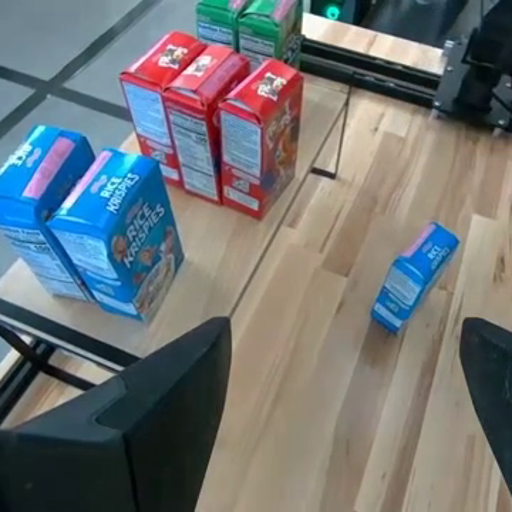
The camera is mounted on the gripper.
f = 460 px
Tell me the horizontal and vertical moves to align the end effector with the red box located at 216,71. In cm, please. 8.7cm to the left; 7.2cm up
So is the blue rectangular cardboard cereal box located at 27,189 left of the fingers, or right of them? left
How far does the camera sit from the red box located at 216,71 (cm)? 37.2cm
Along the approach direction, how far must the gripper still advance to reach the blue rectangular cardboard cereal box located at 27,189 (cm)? 19.4cm
